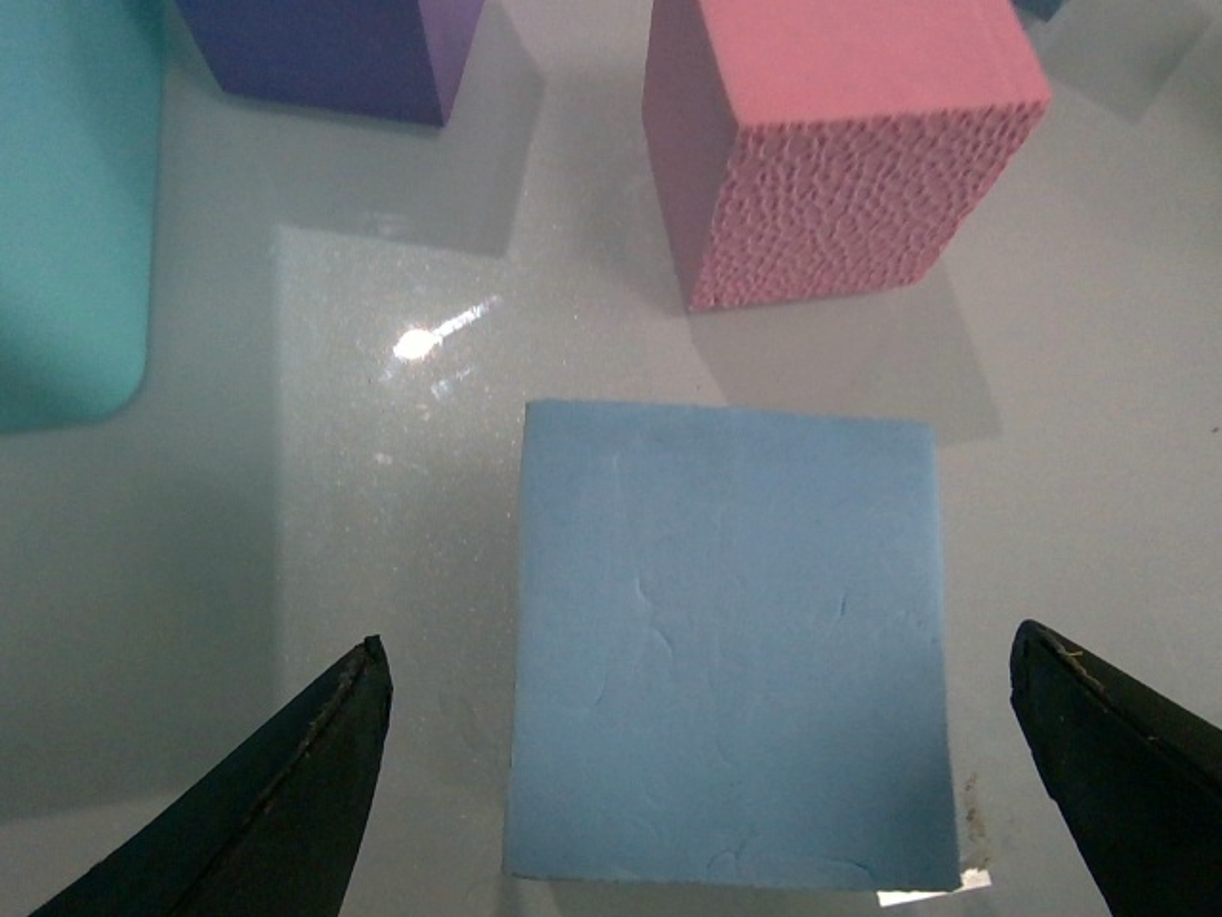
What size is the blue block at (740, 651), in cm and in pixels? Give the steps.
Physical size ≈ 5.8 cm
Opposite edges: (730, 882), (751, 411)
Apparent size = √((751 − 730)² + (882 − 411)²) = 471 px
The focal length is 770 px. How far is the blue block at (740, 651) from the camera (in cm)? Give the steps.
Distance = focal length × physical size / apparent size = 770 × 5.8 / 471 = 9.5 cm
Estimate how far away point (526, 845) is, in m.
0.09
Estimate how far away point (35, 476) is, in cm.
16.1
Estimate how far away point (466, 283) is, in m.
0.18
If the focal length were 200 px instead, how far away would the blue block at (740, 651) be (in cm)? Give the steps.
Distance = focal length × physical size / apparent size = 200 × 5.8 / 471 = 2.5 cm
